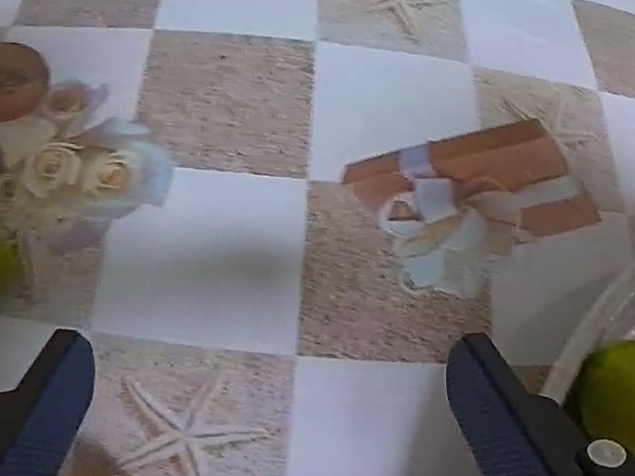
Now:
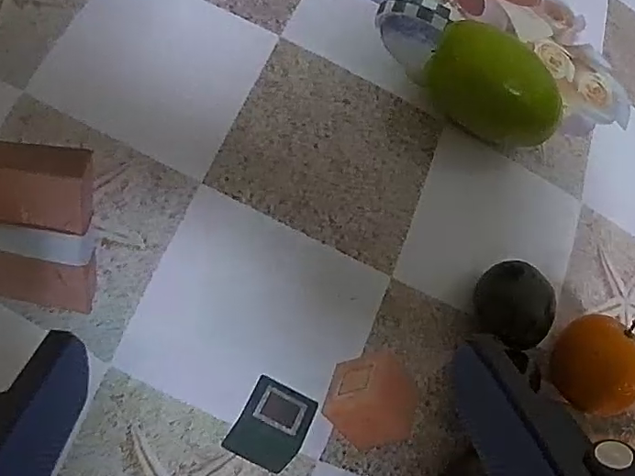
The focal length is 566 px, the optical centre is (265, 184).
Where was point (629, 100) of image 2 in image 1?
[174, 160]
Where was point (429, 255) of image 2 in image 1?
out of view
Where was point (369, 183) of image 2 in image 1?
out of view
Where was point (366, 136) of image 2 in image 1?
out of view
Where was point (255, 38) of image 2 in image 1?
out of view
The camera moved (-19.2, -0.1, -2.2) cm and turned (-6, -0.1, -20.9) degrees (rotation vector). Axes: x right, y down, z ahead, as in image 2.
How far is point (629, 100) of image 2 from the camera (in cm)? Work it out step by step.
Match in image 1: (174, 160)
Lens distortion: too large to triangulate
Depth by eye ≈ 22.1 cm
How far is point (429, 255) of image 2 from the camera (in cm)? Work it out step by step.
Match in image 1: out of view, so can't triangulate
Depth by eye ≈ 18.1 cm
